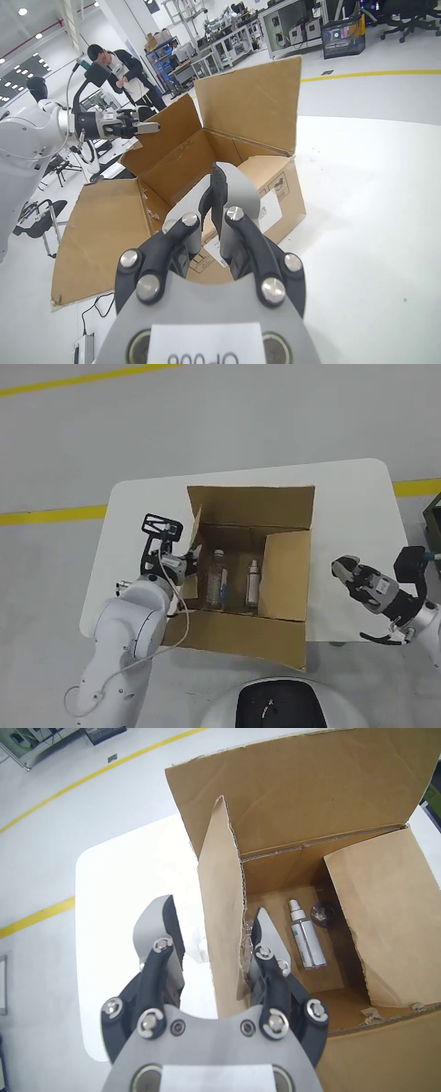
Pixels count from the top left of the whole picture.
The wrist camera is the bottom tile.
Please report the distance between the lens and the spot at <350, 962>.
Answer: Somewhere near 30.6 centimeters.
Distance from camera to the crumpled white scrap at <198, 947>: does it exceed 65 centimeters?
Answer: no
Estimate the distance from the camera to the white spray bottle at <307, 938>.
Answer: Somewhere near 30.5 centimeters.
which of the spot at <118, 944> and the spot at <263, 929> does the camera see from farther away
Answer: The spot at <118, 944> is deeper.
